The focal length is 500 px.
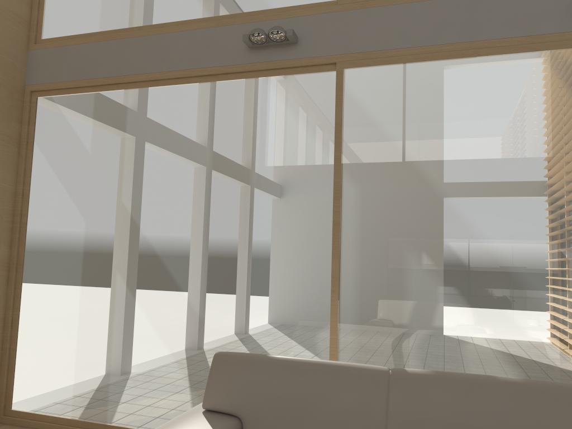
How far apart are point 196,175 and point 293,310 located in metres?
1.19

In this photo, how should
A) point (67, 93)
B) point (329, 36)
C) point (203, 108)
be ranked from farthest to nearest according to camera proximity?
1. point (67, 93)
2. point (203, 108)
3. point (329, 36)

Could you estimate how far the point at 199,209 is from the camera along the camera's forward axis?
11.6 ft

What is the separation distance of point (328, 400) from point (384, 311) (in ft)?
3.11

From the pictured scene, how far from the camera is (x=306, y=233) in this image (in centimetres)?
328

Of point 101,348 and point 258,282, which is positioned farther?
point 101,348

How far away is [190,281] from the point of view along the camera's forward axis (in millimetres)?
3496

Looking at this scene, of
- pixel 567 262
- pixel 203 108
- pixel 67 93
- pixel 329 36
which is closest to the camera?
pixel 567 262

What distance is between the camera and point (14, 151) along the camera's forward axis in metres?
4.01

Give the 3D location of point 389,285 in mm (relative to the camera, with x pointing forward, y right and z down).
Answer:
(3054, 635, 439)

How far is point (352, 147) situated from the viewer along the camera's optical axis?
127 inches

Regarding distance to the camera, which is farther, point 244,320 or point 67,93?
point 67,93

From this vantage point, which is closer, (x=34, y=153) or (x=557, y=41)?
(x=557, y=41)

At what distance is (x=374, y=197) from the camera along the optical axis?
3.14 m

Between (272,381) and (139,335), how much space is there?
1.59m

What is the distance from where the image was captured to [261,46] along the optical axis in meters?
3.47

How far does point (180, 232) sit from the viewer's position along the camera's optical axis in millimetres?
3561

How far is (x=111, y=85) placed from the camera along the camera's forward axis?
387 cm

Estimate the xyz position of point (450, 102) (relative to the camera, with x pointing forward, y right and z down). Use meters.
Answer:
(3.06, 1.01, -0.69)

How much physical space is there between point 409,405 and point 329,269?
1194 mm

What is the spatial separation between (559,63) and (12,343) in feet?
14.2

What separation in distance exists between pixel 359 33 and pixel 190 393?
2691 mm

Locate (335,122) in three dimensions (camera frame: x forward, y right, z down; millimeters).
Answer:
(3266, 326, -609)
